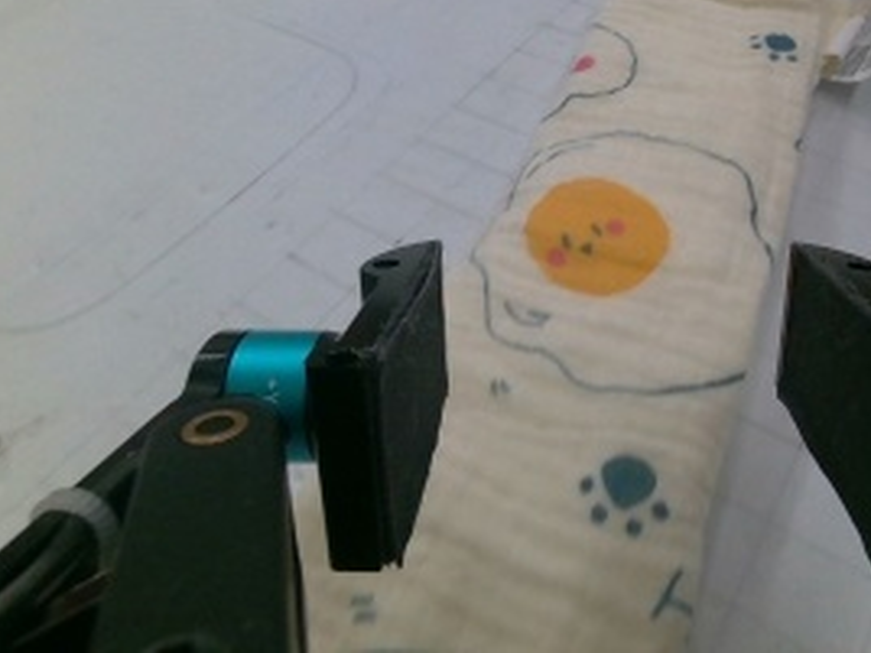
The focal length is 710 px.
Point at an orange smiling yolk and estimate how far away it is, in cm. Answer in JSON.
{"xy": [596, 225], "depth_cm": 17.1}
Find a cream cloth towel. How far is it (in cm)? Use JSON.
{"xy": [606, 297], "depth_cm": 15.9}
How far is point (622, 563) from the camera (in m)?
0.130
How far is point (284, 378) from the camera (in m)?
0.077
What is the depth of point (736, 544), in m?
0.143
